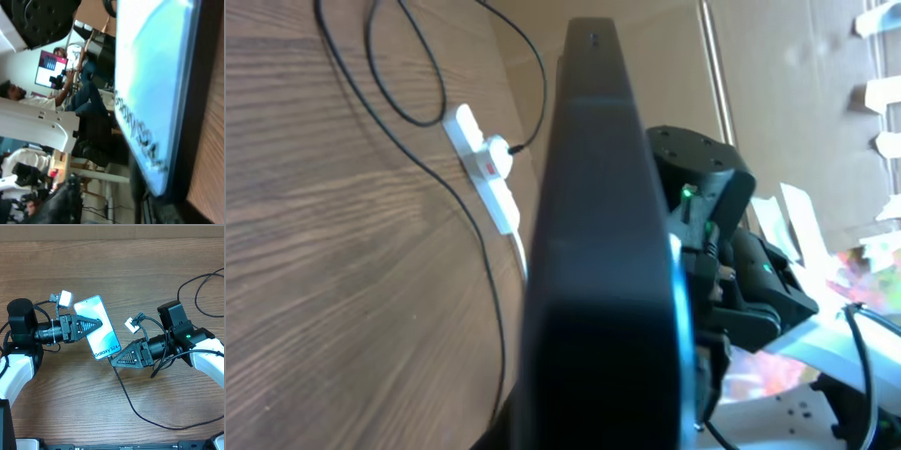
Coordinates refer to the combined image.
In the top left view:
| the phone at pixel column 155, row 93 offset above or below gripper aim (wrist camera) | 2.0 inches up. |
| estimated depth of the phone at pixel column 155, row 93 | 2.4 inches. |
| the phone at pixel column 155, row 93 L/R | Right. |
